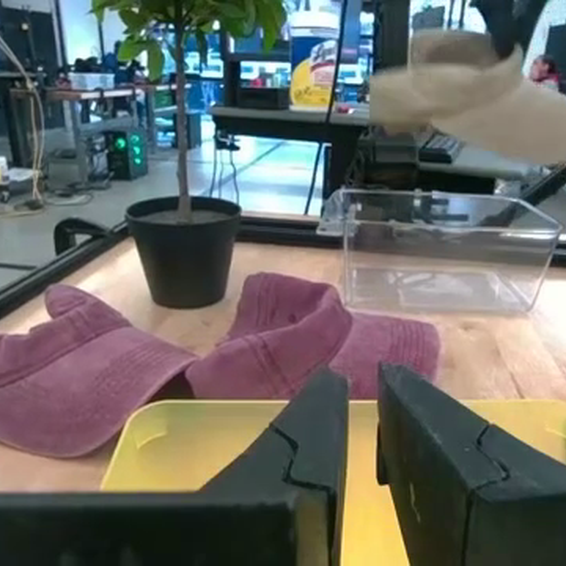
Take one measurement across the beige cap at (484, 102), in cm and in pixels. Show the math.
Physical span ≈ 7.7 cm
Opposite edges: (474, 144), (496, 57)
Span in the image = √((496 - 474)² + (144 - 57)²) = 90 px
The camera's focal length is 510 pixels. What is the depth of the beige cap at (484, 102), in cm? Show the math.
Depth = focal length × physical span / span in the image = 510 × 7.7 / 90 = 43.6 cm
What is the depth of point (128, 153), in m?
4.811
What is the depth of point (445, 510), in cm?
6.7
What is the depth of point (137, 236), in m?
0.527
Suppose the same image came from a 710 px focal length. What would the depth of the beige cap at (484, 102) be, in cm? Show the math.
Depth = focal length × physical span / span in the image = 710 × 7.7 / 90 = 60.7 cm
